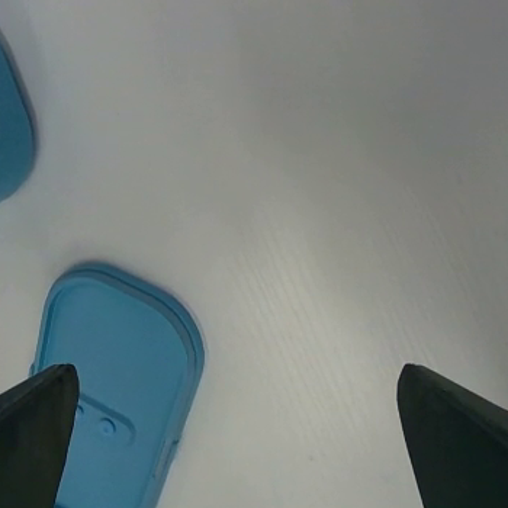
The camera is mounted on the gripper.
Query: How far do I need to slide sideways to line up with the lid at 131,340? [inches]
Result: Roughly 2.3 inches left.
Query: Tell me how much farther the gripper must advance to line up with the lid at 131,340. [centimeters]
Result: 10.5 centimeters or so.
